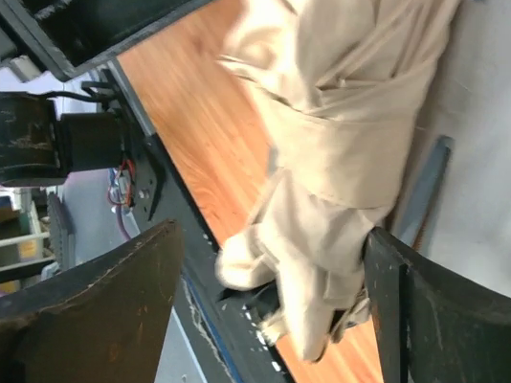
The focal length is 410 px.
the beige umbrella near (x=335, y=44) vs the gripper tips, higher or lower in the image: Higher
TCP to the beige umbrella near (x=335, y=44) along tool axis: 3.6 cm
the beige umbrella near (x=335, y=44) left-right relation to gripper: Right
